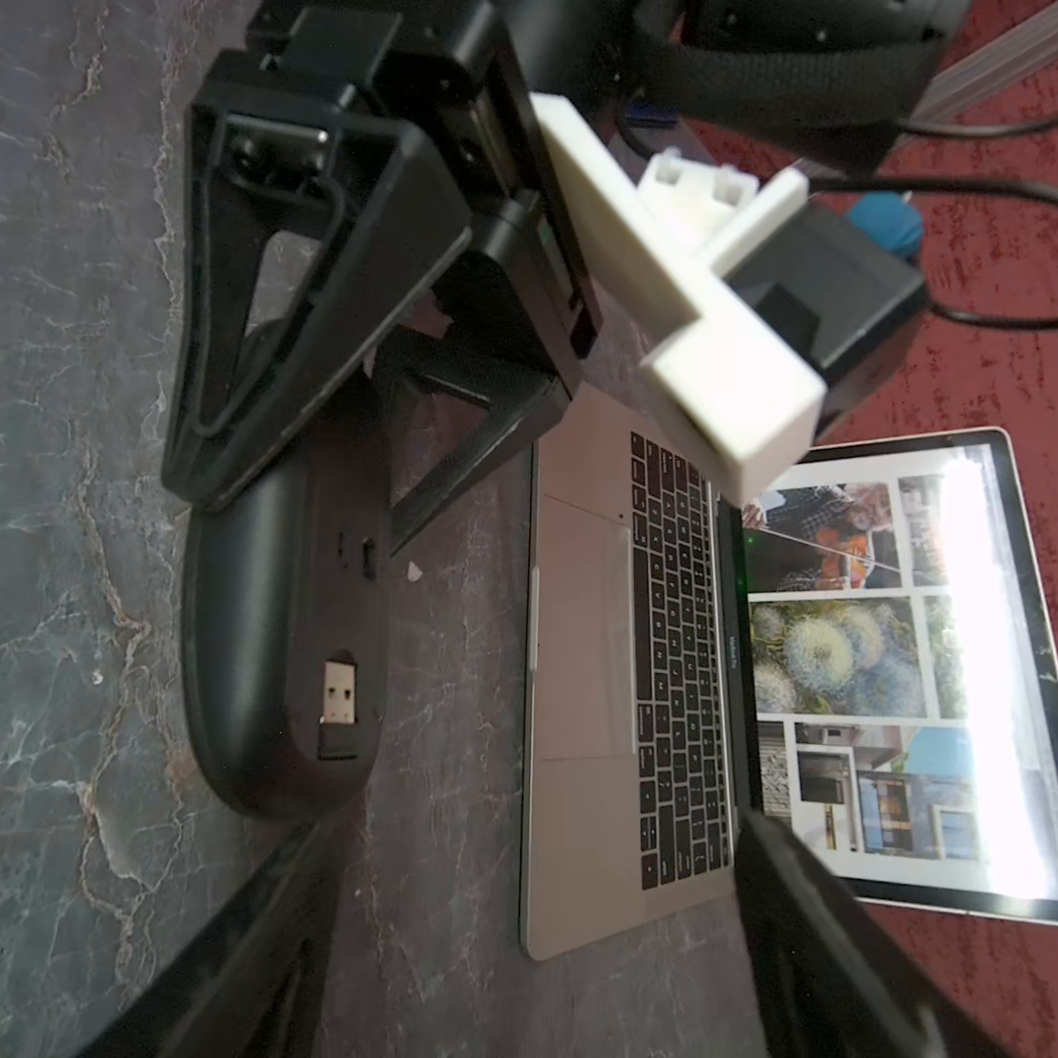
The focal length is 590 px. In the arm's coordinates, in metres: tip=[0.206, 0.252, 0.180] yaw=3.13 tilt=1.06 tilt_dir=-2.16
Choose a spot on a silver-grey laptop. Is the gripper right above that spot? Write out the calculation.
Silver-grey laptop: at (585, 640)
Going straight down, the gripper lands at: (201, 800)
Error right in the image ≈ 0.199 m
Error up in the image ≈ 0.076 m
Image right, in the arm's axes = (cos(yaw), sin(yaw)) = (cos(3.13), sin(3.13)) = (-1.000, 0.012)
Image up, in the arm's axes = (-sin(yaw), cos(yaw)) = (-0.012, -1.000)
Move = error right × image right + error up × image up = 0.199 × (-1.000, 0.012) + 0.076 × (-0.012, -1.000) = (-0.200, -0.074) m
Target = tip + move = (0.206, 0.252) + (-0.200, -0.074) = (0.006, 0.178) m
Distance to move = √((-0.200)² + (-0.074)²) = 0.213 m
Lined up (within 0.02 m)? 0.213 ≥ 0.02, so no
